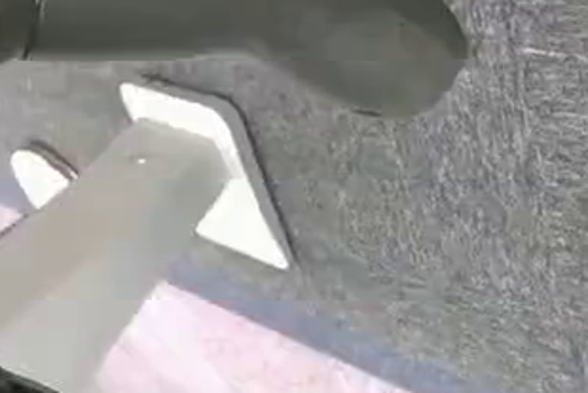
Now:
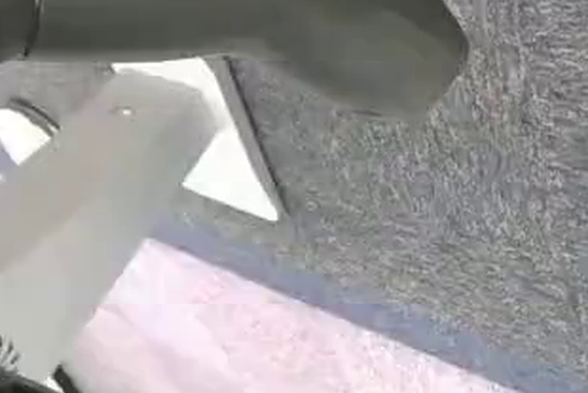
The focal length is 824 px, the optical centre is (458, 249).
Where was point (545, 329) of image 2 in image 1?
[549, 382]
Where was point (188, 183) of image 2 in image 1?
[201, 229]
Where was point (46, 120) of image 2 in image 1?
[66, 165]
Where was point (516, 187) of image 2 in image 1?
[521, 244]
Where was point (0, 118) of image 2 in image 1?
[19, 159]
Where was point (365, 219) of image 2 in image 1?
[373, 269]
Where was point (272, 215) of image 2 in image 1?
[281, 262]
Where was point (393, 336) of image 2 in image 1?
[399, 384]
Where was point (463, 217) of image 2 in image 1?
[469, 271]
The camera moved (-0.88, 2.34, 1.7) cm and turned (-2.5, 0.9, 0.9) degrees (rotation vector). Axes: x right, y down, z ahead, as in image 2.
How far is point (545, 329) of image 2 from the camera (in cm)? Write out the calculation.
In image 1: (549, 382)
Lens distortion: small
With the camera's turn undone = (549, 382) rotated by (2.5, -0.9, -0.9) degrees = (537, 344)
Disparity in y = 344 - 329 = 15 px
Pixels from centre = 344 - 249 = 95 px
Depth = (focal length * move down - pixels from centre * move ahead) / disparity = (824 * 2.34 - 95 * 1.7) / 15 = (1928.16 - 161.5) / 15 = 1766.66 / 15 = 117.8 cm
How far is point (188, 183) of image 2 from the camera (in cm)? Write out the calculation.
In image 1: (201, 229)
Lens distortion: small
With the camera's turn undone = (201, 229) rotated by (2.5, -0.9, -0.9) degrees = (186, 197)
Disparity in y = 197 - 183 = 14 px
Pixels from centre = 197 - 249 = -52 px
Depth = (focal length * move down - pixels from centre * move ahead) / disparity = (824 * 2.34 - (-52) * 1.7) / 14 = (1928.16 - (-88.4)) / 14 = 2016.56 / 14 = 144.0 cm
